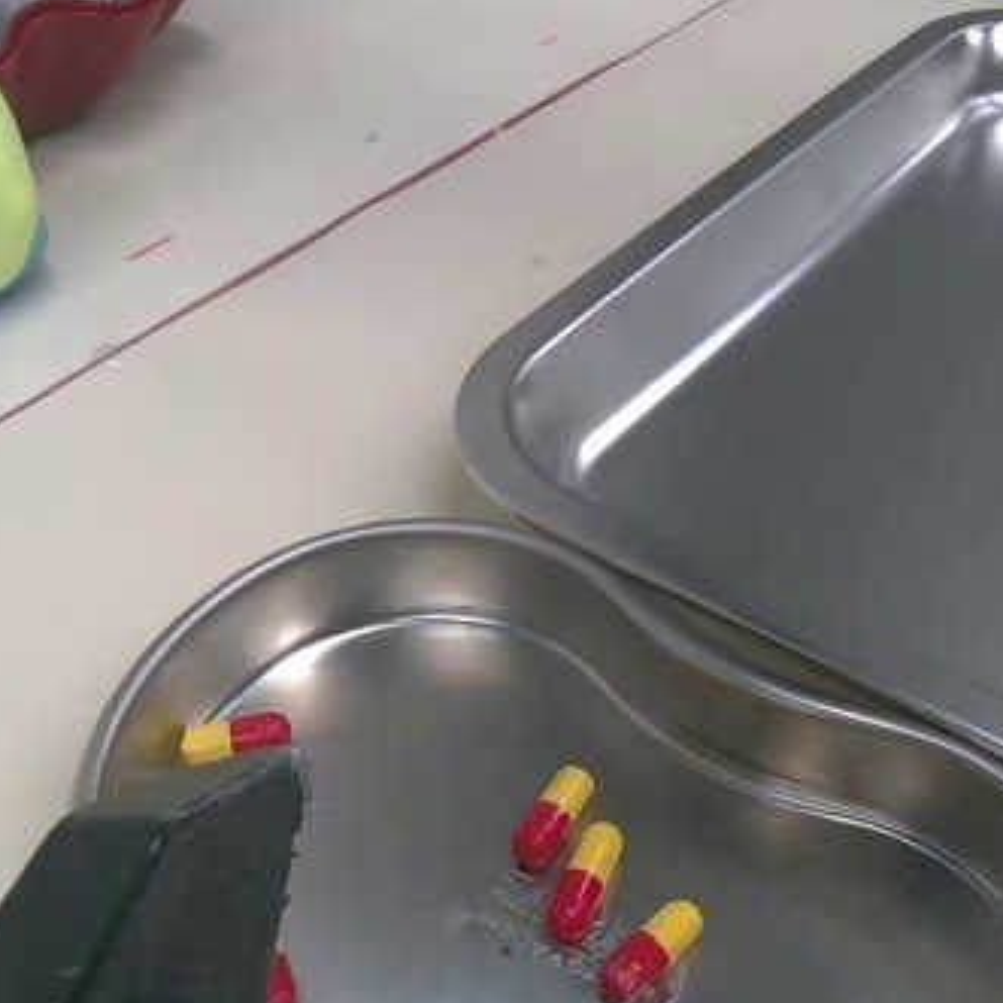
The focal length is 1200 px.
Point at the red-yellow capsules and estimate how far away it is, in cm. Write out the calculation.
Location: (595, 868)
Edges: (560, 944), (606, 825)
Apparent span = sqrt((606 - 560)**2 + (944 - 825)**2) = 128 px
Real span ~ 2.2 cm
Depth = focal length * real span / apparent span = 1200 * 2.2 / 128 = 20.6 cm
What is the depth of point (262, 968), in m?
0.089
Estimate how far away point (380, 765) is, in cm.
22.2
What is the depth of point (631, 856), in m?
0.209
